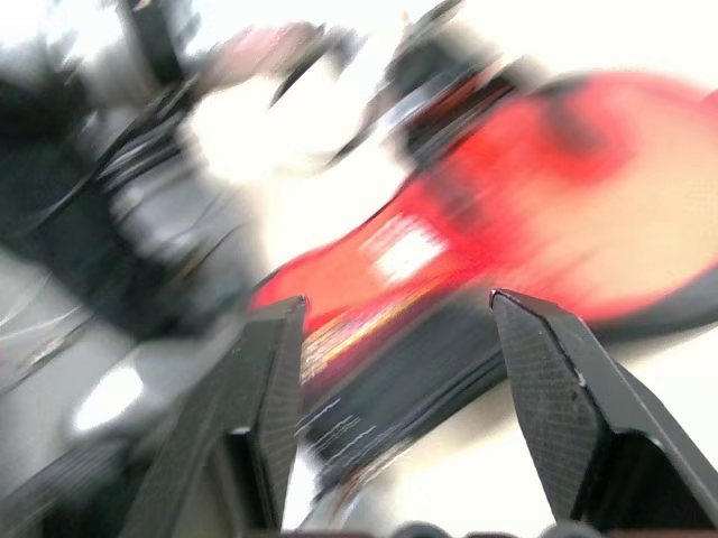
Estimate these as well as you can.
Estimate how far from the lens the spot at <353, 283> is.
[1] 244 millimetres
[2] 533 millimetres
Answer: [1] 244 millimetres
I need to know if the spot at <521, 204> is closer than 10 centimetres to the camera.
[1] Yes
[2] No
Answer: [2] No
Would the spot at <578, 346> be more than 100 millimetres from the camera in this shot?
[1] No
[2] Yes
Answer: [1] No
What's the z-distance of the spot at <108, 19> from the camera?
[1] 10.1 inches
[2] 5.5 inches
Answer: [1] 10.1 inches
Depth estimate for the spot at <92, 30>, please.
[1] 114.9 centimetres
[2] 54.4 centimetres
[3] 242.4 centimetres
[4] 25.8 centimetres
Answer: [4] 25.8 centimetres
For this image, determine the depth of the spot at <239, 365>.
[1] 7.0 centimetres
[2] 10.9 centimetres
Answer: [1] 7.0 centimetres
